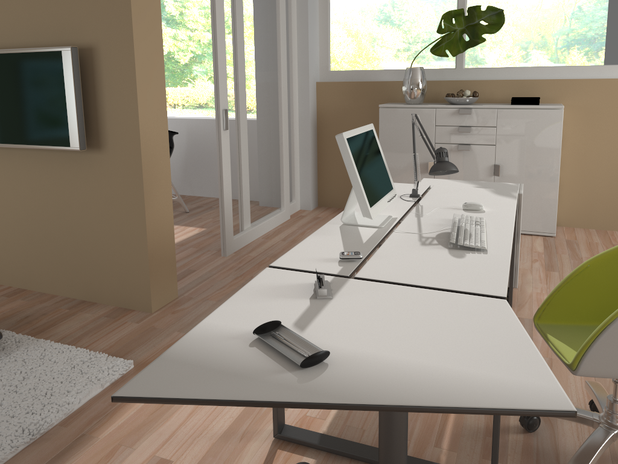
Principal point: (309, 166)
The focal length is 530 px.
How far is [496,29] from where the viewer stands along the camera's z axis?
443 cm

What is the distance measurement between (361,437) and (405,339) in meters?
0.90

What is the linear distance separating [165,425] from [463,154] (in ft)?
11.0

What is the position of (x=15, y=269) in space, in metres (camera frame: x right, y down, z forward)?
(-1.94, 0.68, 3.52)

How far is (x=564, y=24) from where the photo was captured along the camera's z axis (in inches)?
181

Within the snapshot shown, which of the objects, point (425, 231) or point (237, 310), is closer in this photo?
point (237, 310)

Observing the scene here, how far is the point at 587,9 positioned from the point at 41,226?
455 cm

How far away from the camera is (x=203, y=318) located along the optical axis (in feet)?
10.0

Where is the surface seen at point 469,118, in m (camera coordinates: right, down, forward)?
(1.38, -0.41, 4.54)

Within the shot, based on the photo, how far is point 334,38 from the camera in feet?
17.7

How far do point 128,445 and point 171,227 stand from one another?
4.70 ft

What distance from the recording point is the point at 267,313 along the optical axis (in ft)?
4.97

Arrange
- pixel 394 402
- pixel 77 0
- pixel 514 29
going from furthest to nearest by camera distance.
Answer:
pixel 514 29 → pixel 77 0 → pixel 394 402

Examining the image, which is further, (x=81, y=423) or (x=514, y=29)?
(x=514, y=29)

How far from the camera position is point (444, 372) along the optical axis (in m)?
1.20

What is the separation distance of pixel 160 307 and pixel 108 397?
91 cm

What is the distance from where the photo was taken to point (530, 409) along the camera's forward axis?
106cm

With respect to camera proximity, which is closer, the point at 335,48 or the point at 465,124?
the point at 465,124

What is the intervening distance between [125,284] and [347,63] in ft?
10.4

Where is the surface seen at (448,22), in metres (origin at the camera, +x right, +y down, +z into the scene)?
(1.24, -1.28, 4.73)

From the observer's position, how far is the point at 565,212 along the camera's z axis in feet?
15.5

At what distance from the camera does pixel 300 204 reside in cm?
551

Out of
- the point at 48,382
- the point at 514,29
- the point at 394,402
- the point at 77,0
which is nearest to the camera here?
the point at 394,402
